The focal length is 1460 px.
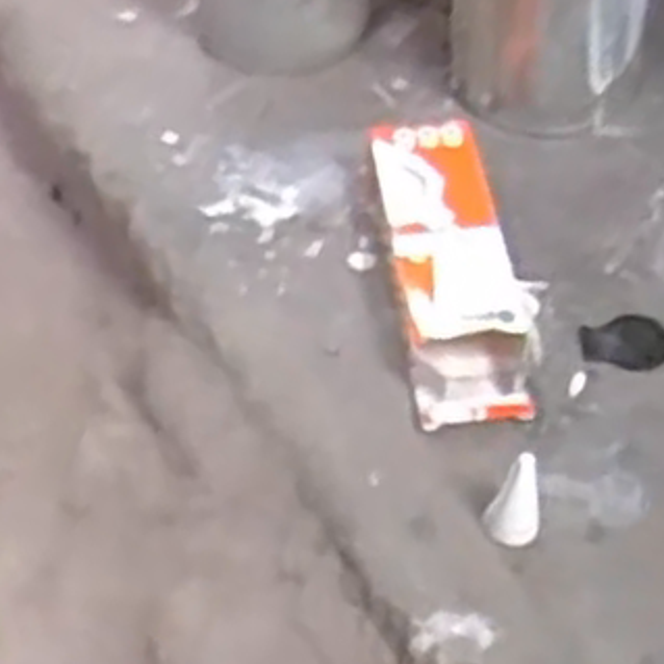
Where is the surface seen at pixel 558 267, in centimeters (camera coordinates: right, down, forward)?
(8.0, -2.3, 51.7)

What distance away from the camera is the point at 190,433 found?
0.50m

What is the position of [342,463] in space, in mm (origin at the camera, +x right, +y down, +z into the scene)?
(3, 42, 474)

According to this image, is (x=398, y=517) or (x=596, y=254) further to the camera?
(x=596, y=254)

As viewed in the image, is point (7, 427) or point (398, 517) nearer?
point (398, 517)

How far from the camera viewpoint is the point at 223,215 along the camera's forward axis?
0.54 metres

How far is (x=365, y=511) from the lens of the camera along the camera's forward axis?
1.516 feet

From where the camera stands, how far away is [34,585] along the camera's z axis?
483mm

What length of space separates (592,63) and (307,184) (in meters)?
0.12

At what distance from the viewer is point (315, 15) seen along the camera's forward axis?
1.889ft

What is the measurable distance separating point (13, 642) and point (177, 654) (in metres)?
0.06

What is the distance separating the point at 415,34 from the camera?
0.61 m

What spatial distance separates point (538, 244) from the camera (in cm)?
52.6

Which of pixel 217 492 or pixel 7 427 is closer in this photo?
pixel 217 492

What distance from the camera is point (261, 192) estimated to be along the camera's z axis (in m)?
0.55

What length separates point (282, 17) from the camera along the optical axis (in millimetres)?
582

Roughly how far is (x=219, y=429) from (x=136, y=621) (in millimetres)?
70

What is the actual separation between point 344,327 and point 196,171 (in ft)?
0.31

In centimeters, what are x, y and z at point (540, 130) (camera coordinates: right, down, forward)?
(8.1, -7.8, 56.8)

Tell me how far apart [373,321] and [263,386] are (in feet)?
0.15

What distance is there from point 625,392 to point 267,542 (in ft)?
0.42
